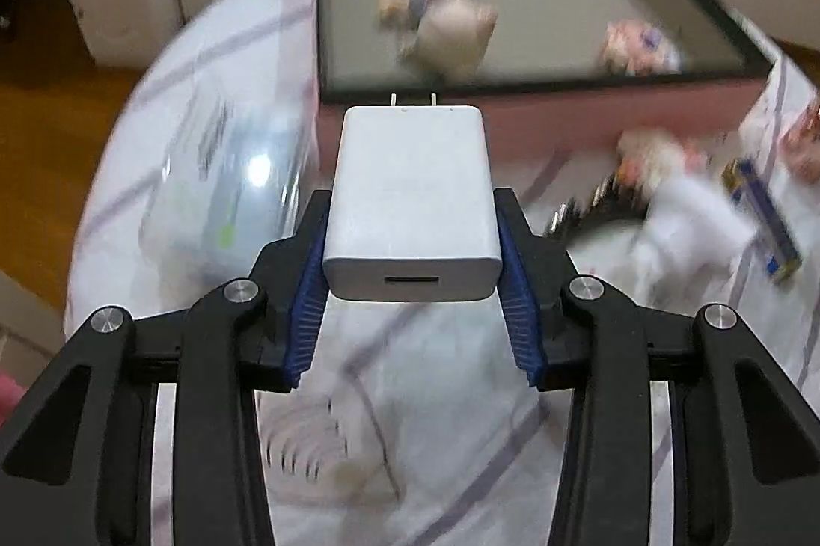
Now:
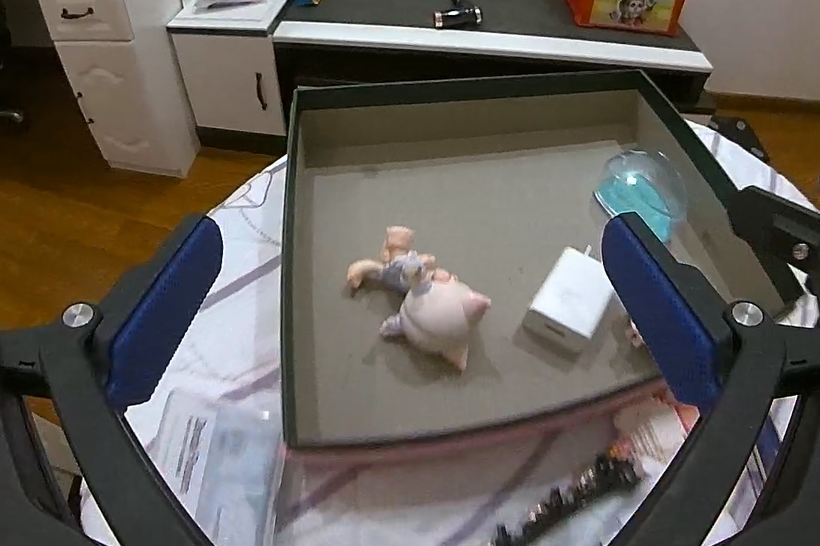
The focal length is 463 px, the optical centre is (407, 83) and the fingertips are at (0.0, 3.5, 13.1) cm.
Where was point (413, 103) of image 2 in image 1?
out of view
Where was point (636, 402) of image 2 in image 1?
[636, 126]
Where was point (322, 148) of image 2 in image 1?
out of view
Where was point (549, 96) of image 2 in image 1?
out of view
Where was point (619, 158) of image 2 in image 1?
out of view
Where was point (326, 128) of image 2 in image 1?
out of view
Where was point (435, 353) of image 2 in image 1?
[449, 68]
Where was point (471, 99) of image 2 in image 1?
out of view
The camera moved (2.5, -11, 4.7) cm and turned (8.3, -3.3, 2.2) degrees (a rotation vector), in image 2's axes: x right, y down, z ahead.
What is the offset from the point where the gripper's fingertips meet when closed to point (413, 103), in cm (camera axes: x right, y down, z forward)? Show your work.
Match in image 1: out of view, so can't triangulate
Depth by eye ≈ 33.2 cm
Right of the camera = (x - centre x) * depth / focal length = (413 - 407) * 33.2 / 463 = 0.4 cm
Down from the camera = (y - centre y) * depth / focal length = (103 - 83) * 33.2 / 463 = 1.4 cm
From the fingertips = (right, down, depth) - fingertips = (0.4, 1.4, 33.2) - (0.0, 3.5, 13.1) = (0.4, -2.1, 20.1) cm
Is that point where the fingertips would close? no
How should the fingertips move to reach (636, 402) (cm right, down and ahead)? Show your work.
Match in image 1: (636, 126)
Lens distortion: too large to triangulate
Depth by eye ≈ 17.0 cm
Right of the camera ≈ 11.5 cm
Down from the camera ≈ 16.1 cm
From the fingertips = (right, down, depth) - fingertips = (11.5, 16.1, 17.0) - (0.0, 3.5, 13.1) = (11.5, 12.6, 3.9) cm
Is that point where the fingertips would close? no
